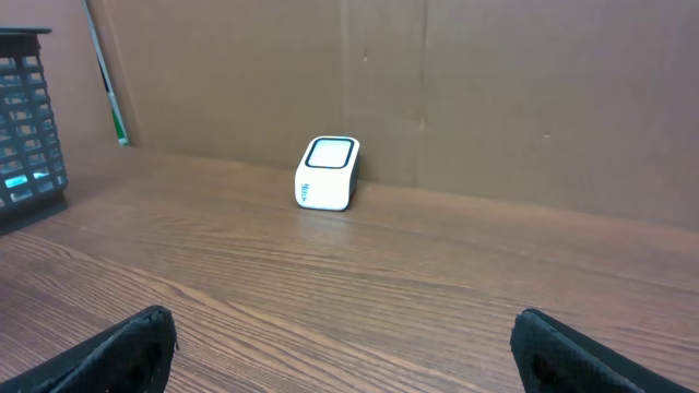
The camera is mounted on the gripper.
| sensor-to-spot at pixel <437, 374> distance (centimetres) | 29.7 |
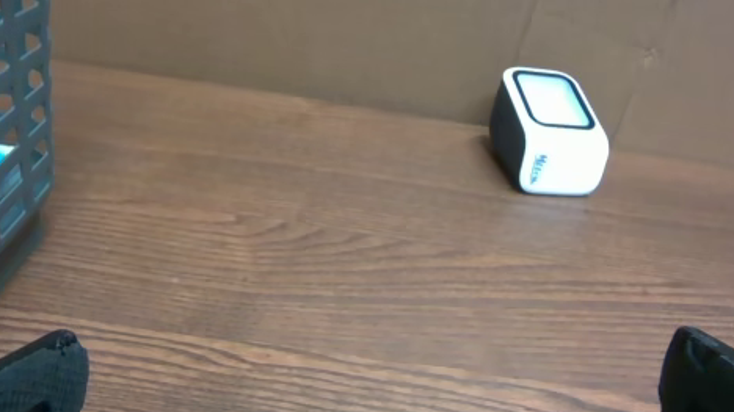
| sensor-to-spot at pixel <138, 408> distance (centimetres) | 26.2 |
